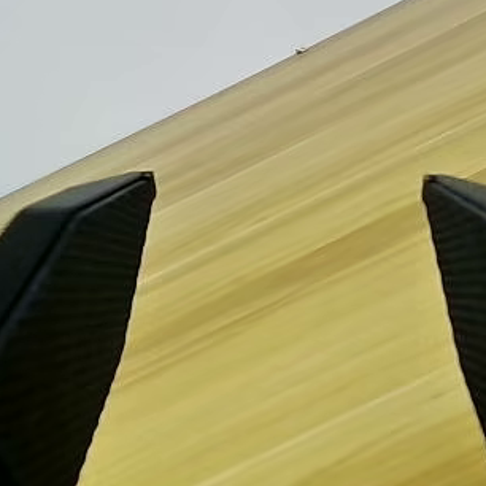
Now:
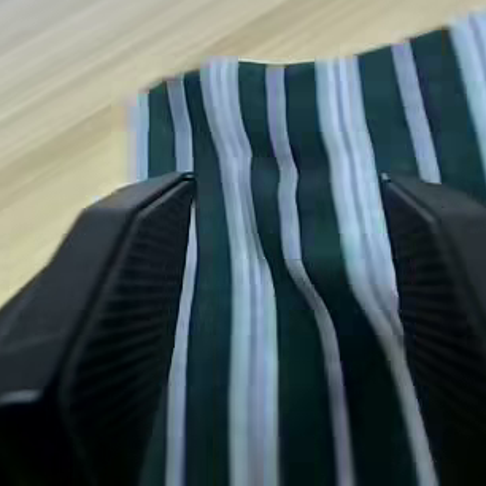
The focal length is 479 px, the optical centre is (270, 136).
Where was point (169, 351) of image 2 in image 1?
on the gripper
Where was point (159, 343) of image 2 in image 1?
on the gripper
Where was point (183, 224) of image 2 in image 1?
on the gripper
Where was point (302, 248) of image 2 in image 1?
out of view
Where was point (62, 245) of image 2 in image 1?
on the gripper
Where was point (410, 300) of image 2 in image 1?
on the gripper
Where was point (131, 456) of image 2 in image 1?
on the gripper
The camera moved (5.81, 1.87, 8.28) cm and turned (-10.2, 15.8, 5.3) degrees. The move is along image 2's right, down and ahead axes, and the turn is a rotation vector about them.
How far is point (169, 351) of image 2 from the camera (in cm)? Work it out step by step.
In image 1: it moves with the camera, so can't triangulate
Depth ~ 8.0 cm
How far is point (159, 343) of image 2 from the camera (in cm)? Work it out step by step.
In image 1: it moves with the camera, so can't triangulate
Depth ~ 7.5 cm
